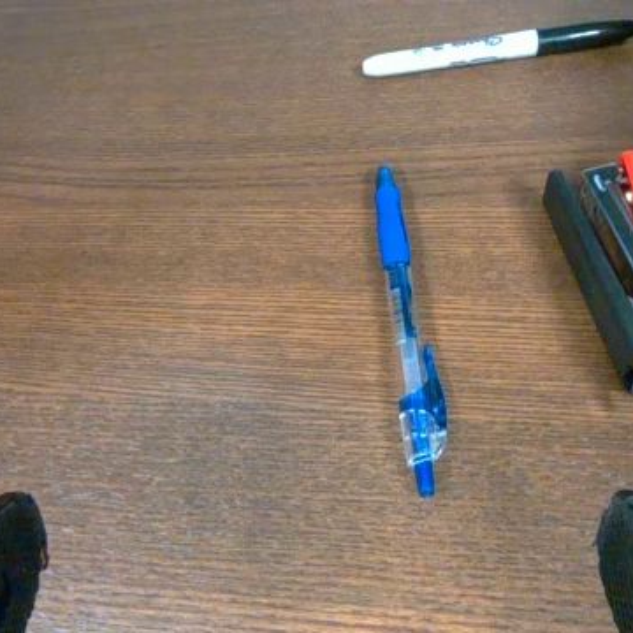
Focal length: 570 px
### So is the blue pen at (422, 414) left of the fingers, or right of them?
right

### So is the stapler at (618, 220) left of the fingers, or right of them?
right

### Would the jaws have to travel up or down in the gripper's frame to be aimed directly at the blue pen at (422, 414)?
down

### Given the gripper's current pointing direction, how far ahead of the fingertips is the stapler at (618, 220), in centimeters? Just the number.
13.4

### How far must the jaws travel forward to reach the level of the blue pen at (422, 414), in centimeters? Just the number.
8.8

